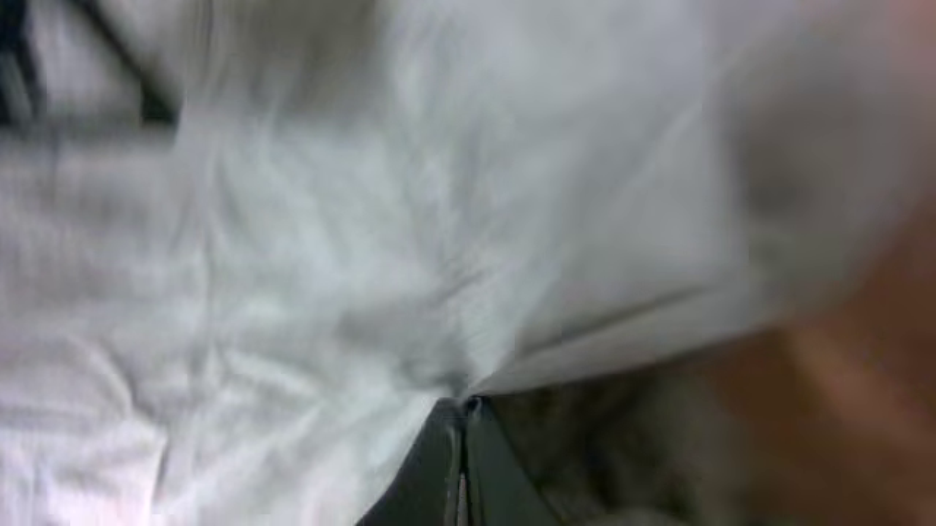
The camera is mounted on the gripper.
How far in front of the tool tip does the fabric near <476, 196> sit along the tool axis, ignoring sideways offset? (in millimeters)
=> 148 millimeters
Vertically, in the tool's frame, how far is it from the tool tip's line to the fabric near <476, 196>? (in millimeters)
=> 5 millimeters up
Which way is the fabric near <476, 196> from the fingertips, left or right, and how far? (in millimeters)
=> 5 millimeters right
